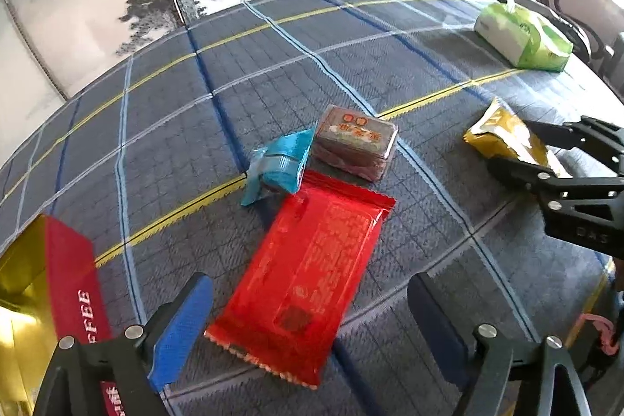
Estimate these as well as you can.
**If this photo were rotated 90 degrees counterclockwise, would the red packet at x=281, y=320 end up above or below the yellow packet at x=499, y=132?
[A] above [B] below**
[B] below

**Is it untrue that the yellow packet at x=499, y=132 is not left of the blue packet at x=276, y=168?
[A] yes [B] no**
[B] no

